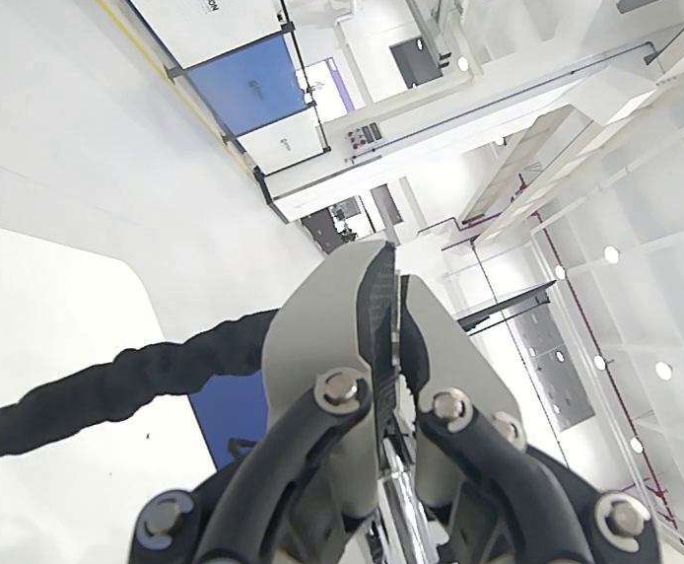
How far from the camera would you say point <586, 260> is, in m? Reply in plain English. The z-distance from the camera to point <586, 260> is 5.614 m.
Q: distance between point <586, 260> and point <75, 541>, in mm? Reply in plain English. In the real scene, point <586, 260> and point <75, 541> are separated by 6187 mm, point to point.
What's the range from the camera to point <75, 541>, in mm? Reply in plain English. The distance from the camera to point <75, 541> is 402 mm.
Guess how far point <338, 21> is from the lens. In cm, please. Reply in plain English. The camera sees point <338, 21> at a depth of 616.8 cm.
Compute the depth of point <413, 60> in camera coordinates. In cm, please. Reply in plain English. The distance between the lens and point <413, 60> is 583.2 cm.
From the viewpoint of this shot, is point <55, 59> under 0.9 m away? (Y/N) N
